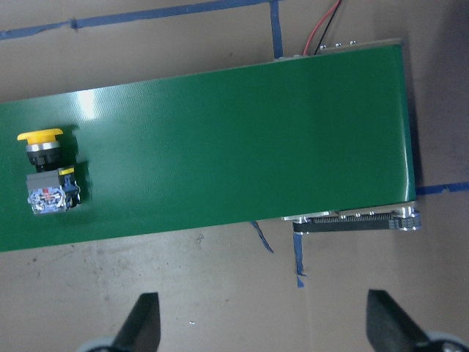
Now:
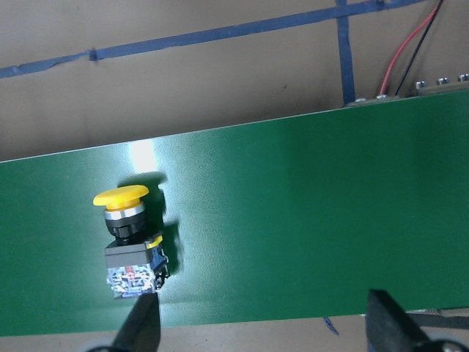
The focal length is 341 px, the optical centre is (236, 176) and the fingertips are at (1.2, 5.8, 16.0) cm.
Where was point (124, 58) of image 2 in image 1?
[100, 27]
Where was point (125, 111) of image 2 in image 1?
[100, 72]
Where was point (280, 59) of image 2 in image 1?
[226, 32]
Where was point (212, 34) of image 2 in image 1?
[174, 10]
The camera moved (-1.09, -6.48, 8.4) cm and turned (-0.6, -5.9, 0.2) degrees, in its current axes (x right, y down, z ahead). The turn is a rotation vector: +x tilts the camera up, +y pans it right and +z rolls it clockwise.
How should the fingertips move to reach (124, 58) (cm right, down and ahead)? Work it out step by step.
Same point in image 1: (100, 27)
Lens distortion: small
Corrected for the turn = (100, 27) rotated by (0.6, 5.9, -0.2) degrees = (138, 28)
Parallax in y = 28 − 58 = -30 px
Pixels from centre = 28 − 176 = -148 px
Depth = (focal length × move down − pixels from centre × move ahead) / parallax = (341 × (-6.48) − (-148) × 8.4) / (-30) = (-2209.68 − (-1243.2)) / (-30) = -966.48 / (-30) = 32.2 cm
Right of the camera = (x − centre x) × depth / focal length = (124 − 236) × 32.2 / 341 = -10.6 cm
Down from the camera = (y − centre y) × depth / focal length = (58 − 176) × 32.2 / 341 = -11.1 cm
Offset = (right, down, depth) − fingertips = (-10.6, -11.1, 32.2) − (1.2, 5.8, 16.0) = (-11.8, -16.9, 16.2) cm
Between the fingers? no
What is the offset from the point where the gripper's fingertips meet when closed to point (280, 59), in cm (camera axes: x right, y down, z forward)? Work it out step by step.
Same point in image 1: (226, 32)
Lens distortion: small
Corrected for the turn = (226, 32) rotated by (0.6, 5.9, -0.2) degrees = (261, 27)
Parallax in y = 27 − 59 = -32 px
Pixels from centre = 27 − 176 = -149 px
Depth = (focal length × move down − pixels from centre × move ahead) / parallax = (341 × (-6.48) − (-149) × 8.4) / (-32) = (-2209.68 − (-1251.6)) / (-32) = -958.08 / (-32) = 29.9 cm
Right of the camera = (x − centre x) × depth / focal length = (280 − 236) × 29.9 / 341 = 3.9 cm
Down from the camera = (y − centre y) × depth / focal length = (59 − 176) × 29.9 / 341 = -10.3 cm
Offset = (right, down, depth) − fingertips = (3.9, -10.3, 29.9) − (1.2, 5.8, 16.0) = (2.7, -16.1, 13.9) cm
Between the fingers? no
